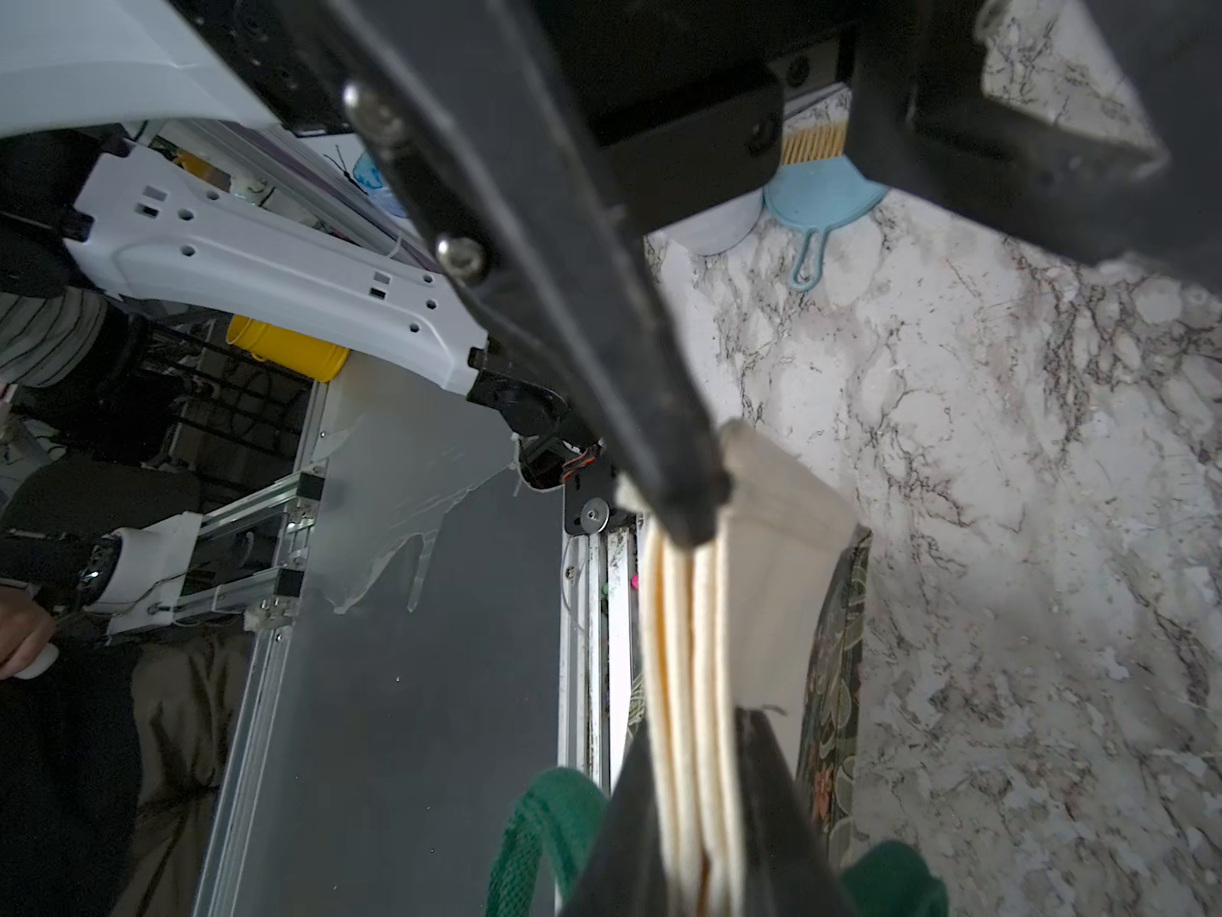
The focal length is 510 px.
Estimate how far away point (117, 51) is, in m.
0.165
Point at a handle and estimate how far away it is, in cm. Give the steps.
Location: (800, 281)
Endpoints: (800, 291), (818, 228)
Apparent span = √((818 − 800)² + (291 − 228)²) = 66 px
True span ≈ 5.6 cm
Depth = focal length × true span ÷ apparent span = 510 × 5.6 ÷ 66 = 43.3 cm
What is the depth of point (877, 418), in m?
0.370
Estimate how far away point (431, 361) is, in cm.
32.1
